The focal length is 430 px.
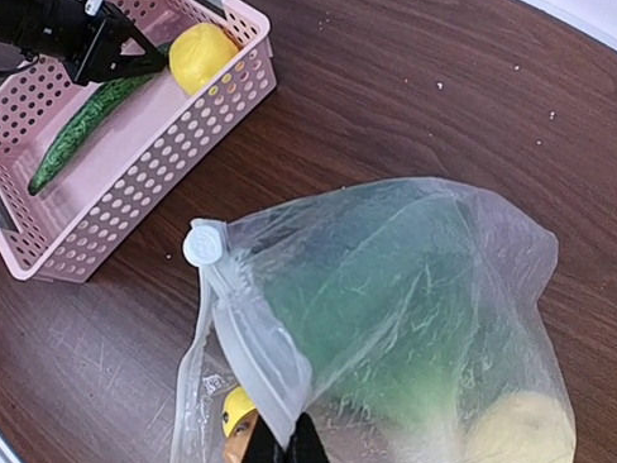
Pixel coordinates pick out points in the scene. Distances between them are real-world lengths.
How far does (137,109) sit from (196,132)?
11.3 cm

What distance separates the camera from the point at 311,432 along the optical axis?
0.272 feet

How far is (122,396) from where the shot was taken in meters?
0.33

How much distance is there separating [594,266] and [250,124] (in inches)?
13.13

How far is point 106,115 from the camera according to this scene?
39.3 cm

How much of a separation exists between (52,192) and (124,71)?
6.06 inches

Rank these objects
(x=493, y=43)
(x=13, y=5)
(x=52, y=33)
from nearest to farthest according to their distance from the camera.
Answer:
(x=13, y=5) < (x=52, y=33) < (x=493, y=43)

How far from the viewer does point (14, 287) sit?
37.6 centimetres

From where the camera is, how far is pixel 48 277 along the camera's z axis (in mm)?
311

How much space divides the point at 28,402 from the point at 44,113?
31.3cm

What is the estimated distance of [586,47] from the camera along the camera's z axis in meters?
0.36

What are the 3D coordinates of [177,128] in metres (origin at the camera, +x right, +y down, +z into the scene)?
(-0.101, -0.080, 0.316)

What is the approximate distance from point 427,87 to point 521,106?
0.301ft

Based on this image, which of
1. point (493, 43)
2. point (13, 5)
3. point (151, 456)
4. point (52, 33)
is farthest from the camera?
point (493, 43)

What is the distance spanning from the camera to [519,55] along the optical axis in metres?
0.37

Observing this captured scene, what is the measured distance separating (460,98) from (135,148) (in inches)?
12.39

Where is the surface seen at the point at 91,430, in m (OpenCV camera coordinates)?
(-0.194, 0.186, 0.329)

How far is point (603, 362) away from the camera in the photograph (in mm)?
290

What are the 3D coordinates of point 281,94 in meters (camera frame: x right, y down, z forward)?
(-0.025, -0.129, 0.389)

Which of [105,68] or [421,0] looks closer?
[105,68]

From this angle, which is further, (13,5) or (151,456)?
(151,456)

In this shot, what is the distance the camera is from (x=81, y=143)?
1.283 ft

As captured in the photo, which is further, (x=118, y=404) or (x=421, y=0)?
(x=421, y=0)
